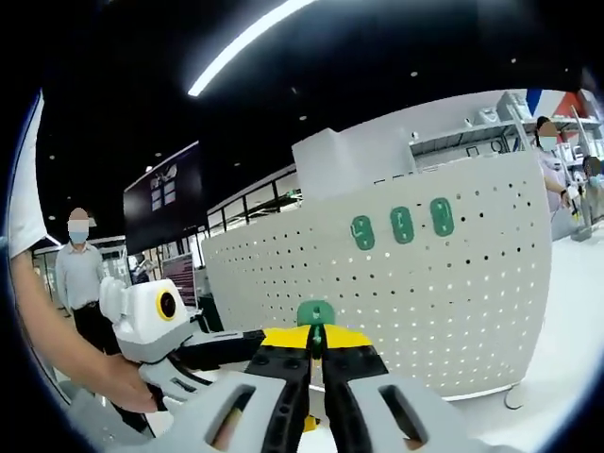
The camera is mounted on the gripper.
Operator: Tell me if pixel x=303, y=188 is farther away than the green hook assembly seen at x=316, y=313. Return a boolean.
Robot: True
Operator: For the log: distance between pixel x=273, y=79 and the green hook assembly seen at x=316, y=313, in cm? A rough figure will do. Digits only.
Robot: 245
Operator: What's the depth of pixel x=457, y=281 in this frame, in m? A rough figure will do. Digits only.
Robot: 0.19
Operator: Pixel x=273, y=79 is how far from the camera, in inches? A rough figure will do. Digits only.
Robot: 69
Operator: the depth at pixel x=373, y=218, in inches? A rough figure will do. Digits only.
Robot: 10
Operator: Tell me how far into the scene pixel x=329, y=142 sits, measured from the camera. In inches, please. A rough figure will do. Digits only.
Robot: 109
